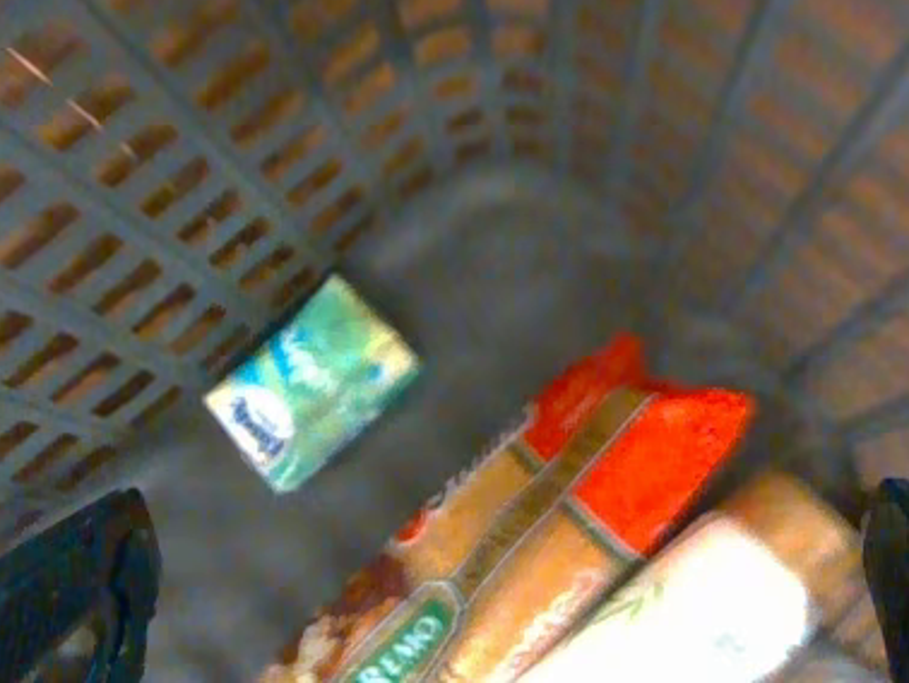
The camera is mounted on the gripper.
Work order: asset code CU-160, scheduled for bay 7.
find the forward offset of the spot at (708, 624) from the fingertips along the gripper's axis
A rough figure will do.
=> 11 cm
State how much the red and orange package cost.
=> I can't tell what the package cost from a photo.
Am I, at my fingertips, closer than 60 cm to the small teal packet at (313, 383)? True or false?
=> true
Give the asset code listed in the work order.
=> The asset code listed is CU-160.
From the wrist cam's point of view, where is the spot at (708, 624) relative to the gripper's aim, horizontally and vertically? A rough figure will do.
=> right 6 cm, then down 15 cm
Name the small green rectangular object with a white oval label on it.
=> A small packet, probably tissues
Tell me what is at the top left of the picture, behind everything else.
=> It is the slotted side of a grey plastic basket.
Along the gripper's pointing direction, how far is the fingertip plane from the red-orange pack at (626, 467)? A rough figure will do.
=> 13 cm
